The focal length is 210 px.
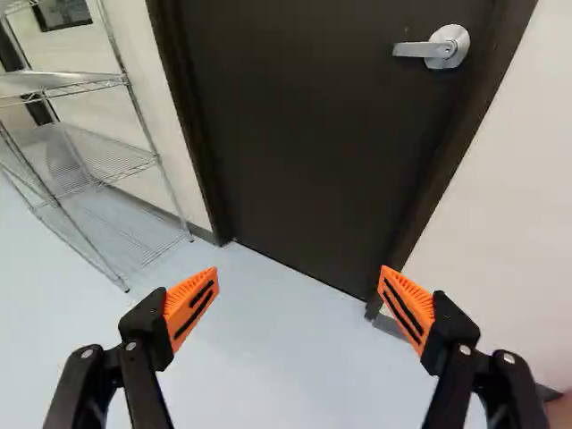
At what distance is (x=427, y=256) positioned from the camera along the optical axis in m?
0.671

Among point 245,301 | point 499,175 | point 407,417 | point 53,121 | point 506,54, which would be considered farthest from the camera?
point 53,121

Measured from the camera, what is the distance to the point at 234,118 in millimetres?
795

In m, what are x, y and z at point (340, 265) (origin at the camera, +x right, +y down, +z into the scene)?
(0.213, 0.187, 0.959)

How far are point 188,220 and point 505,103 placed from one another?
4.450 ft

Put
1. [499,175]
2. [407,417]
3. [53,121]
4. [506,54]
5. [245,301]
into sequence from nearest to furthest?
[506,54] < [499,175] < [407,417] < [245,301] < [53,121]

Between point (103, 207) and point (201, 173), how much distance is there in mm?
1115

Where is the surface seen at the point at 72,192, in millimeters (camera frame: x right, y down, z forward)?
(-1711, -248, 1625)

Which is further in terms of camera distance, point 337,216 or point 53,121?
point 53,121

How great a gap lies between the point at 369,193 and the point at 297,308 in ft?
2.025

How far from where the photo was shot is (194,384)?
0.751 meters

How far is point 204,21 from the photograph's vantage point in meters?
0.644

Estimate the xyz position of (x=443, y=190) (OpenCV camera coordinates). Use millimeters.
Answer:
(384, -86, 542)

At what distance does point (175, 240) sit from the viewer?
1263 mm

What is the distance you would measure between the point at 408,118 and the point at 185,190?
3.309 ft

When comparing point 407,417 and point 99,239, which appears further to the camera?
point 99,239

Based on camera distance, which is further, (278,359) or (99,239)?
(99,239)

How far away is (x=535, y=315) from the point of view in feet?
1.965

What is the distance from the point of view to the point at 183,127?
775 mm

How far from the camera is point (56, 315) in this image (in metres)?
0.915

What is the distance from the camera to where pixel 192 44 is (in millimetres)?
691

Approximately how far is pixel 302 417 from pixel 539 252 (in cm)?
83.1

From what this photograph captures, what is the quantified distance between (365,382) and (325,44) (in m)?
1.079
